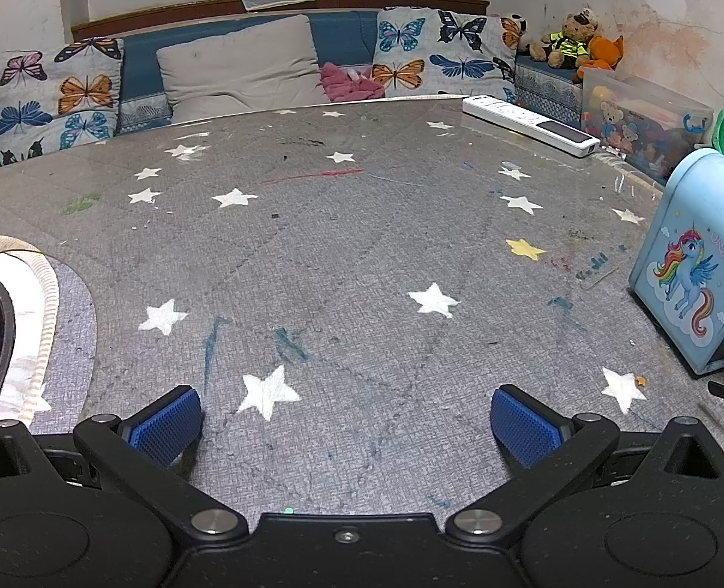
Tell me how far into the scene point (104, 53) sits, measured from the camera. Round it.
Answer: It's roughly 126 cm from the lens.
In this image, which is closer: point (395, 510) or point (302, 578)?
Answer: Point (302, 578) is in front.
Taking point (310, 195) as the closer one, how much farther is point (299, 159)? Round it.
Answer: Depth difference is 5 cm.
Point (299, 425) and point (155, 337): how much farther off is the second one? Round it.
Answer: Depth difference is 3 cm.
